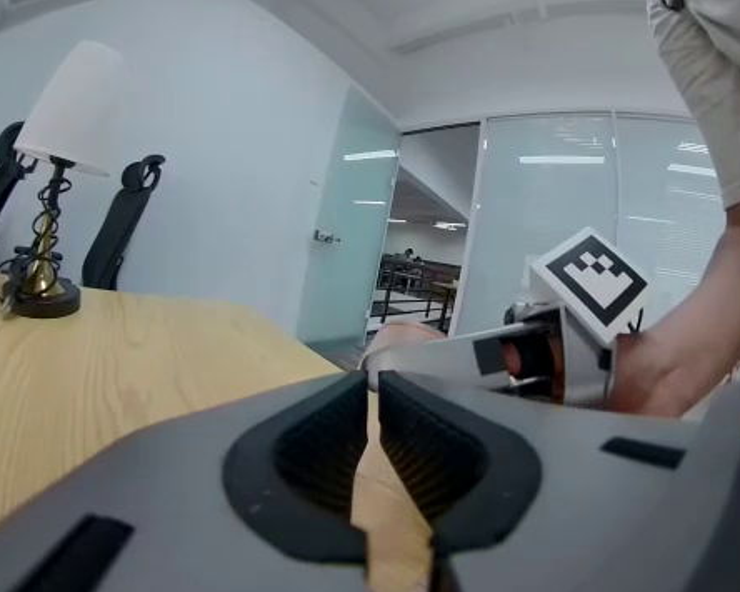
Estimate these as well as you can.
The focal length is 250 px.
Are the camera and the spot at pixel (160, 209) separated by more than 60 centimeters? yes
Give the depth of the spot at pixel (274, 321) relative to the camera. Use cm. 180 centimeters
Which one is deeper in the image, the spot at pixel (345, 30) or the spot at pixel (437, 449)? the spot at pixel (345, 30)
Tell me the distance from the viewpoint to the spot at pixel (367, 230). Use cm. 227 centimeters
Quick check: how far is the spot at pixel (160, 209) from the spot at pixel (274, 321), in cm? 105 centimeters
Which of the spot at pixel (177, 329) and the spot at pixel (497, 64) is the camera farther from? the spot at pixel (497, 64)
